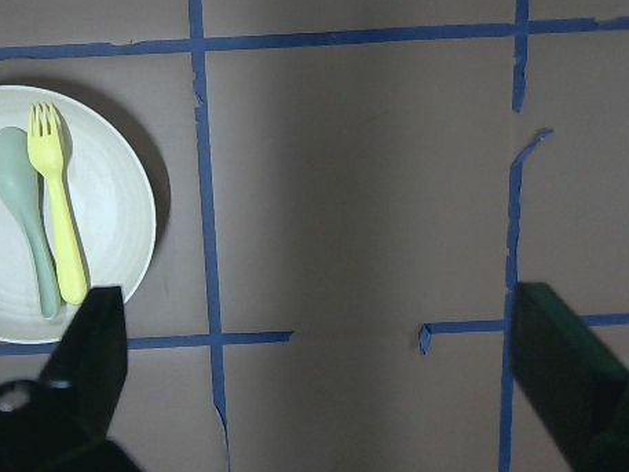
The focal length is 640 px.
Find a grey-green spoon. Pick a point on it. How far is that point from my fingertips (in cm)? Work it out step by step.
Where the fingertips would meet: pixel (316, 301), depth ≈ 15.9 cm
Grey-green spoon: pixel (15, 178), depth ≈ 46.9 cm
Ahead = object depth - fingertip depth = 46.9 - 15.9 = 31.0 cm
Right of the fingertips ≈ -19.7 cm
Down from the fingertips ≈ -1.4 cm
Distance = √(ahead² + right² + down²) = √(31.0² + (-19.7)² + (-1.4)²) = 36.8 cm
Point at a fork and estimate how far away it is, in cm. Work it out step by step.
Pixel: (43, 136)
Opposite edges: (38, 103), (71, 303)
Size in the image = √((71 - 38)² + (303 - 103)²) = 203 px
Physical size ≈ 15.4 cm
Depth = focal length · physical size / size in the image = 640 · 15.4 / 203 = 48.6 cm
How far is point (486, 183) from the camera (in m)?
0.49
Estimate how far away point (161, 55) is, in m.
0.47
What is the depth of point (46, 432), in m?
0.09
